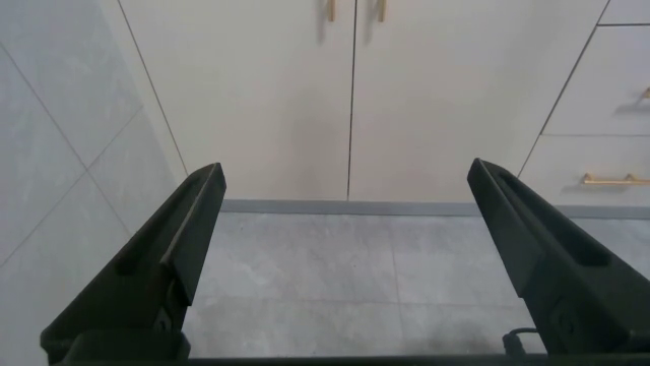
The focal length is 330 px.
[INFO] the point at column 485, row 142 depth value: 72.0 cm
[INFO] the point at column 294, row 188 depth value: 83.8 cm
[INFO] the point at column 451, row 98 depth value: 64.7 cm
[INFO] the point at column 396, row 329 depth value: 75.2 cm
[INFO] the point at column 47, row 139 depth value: 44.7 cm
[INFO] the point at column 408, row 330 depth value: 75.0 cm
